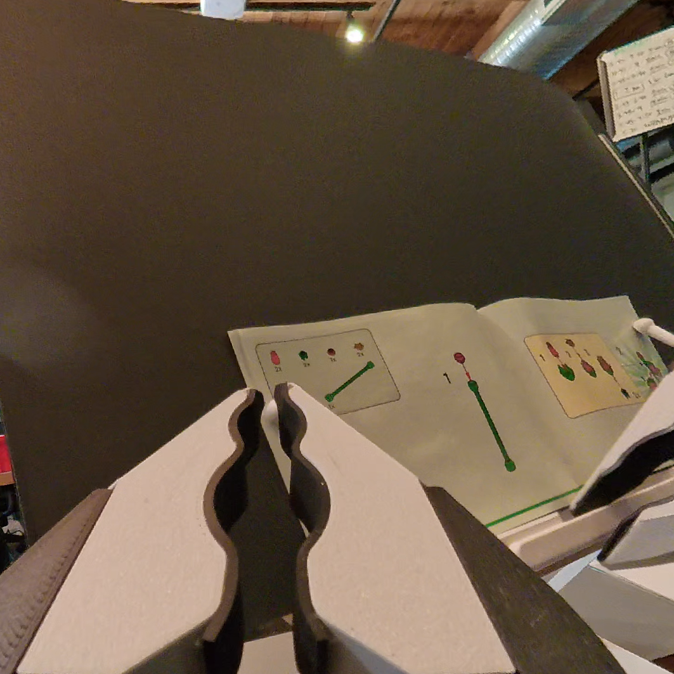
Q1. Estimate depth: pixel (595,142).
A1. 0.381 m

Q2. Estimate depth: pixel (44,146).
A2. 0.200 m

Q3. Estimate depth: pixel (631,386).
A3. 0.272 m

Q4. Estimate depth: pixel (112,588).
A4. 0.066 m

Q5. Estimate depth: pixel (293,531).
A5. 0.165 m

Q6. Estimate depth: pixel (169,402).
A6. 0.166 m

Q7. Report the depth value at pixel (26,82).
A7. 0.213 m

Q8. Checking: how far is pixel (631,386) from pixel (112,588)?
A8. 0.270 m

